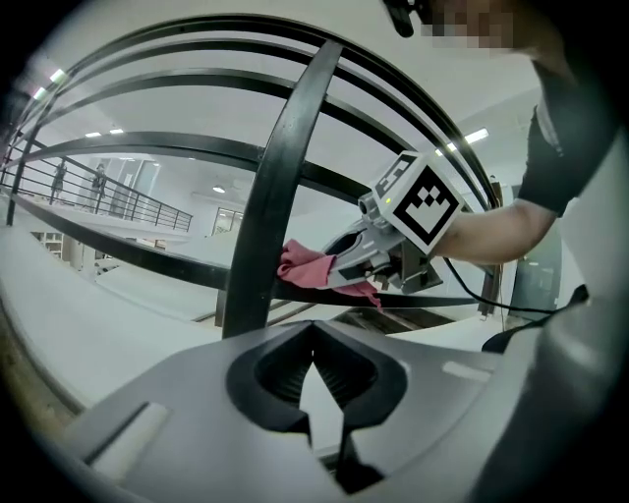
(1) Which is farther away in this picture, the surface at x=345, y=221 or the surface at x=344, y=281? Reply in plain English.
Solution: Between the surface at x=344, y=281 and the surface at x=345, y=221, the one that lies farther from the camera is the surface at x=345, y=221.
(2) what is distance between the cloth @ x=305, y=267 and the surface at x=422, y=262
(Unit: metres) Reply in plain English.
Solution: Going straight from the cloth @ x=305, y=267 to the surface at x=422, y=262 covers 0.14 m.
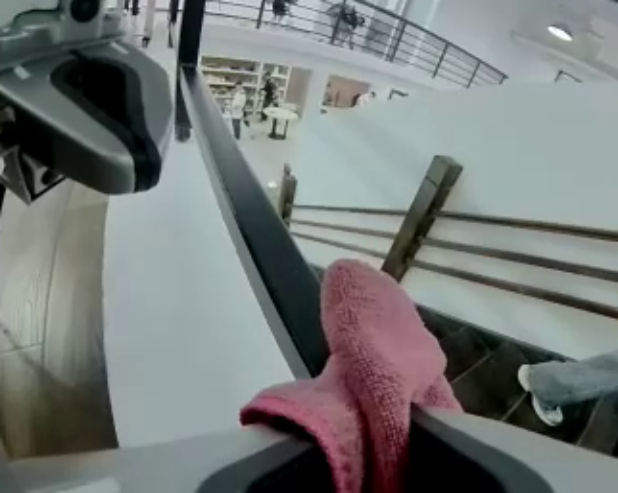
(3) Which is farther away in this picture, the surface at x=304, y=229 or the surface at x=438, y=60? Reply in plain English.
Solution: Between the surface at x=438, y=60 and the surface at x=304, y=229, the one that lies farther from the camera is the surface at x=438, y=60.
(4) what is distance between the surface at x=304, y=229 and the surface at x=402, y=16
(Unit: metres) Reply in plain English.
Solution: Going straight from the surface at x=304, y=229 to the surface at x=402, y=16 covers 4.41 m.
